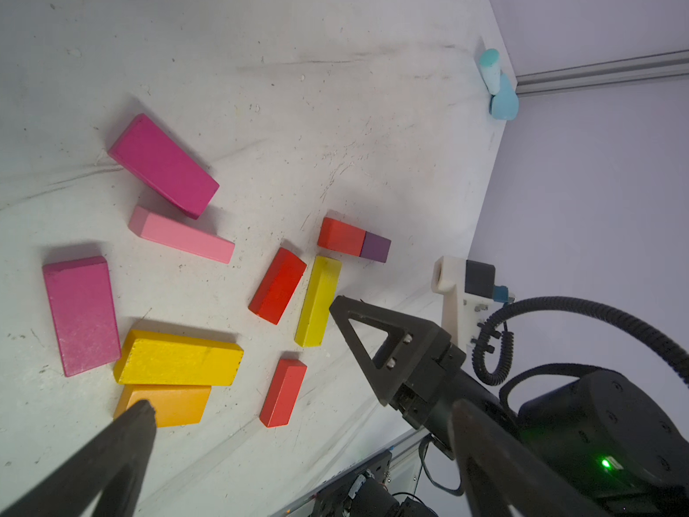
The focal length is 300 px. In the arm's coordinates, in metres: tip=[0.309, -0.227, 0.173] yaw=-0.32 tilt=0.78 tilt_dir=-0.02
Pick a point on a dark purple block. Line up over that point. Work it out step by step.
Dark purple block: at (375, 247)
Spot straight below the gripper: (151, 283)
Error right in the image ≈ 0.246 m
Error up in the image ≈ -0.017 m, after correcting for the viewing angle (in raw pixels, the point is above the landing spot)
Image right, in the arm's axes = (cos(yaw), sin(yaw)) = (cos(-0.32), sin(-0.32)) = (0.949, -0.315)
Image up, in the arm's axes = (-sin(yaw), cos(yaw)) = (0.315, 0.949)
Move = error right × image right + error up × image up = 0.246 × (0.949, -0.315) + (-0.017) × (0.315, 0.949) = (0.228, -0.094) m
Target = tip + move = (0.309, -0.227) + (0.228, -0.094) = (0.537, -0.321) m
Length of the move = √(0.228² + (-0.094)²) = 0.247 m
Already lined up (within 0.02 m)? 0.247 ≥ 0.02, so no
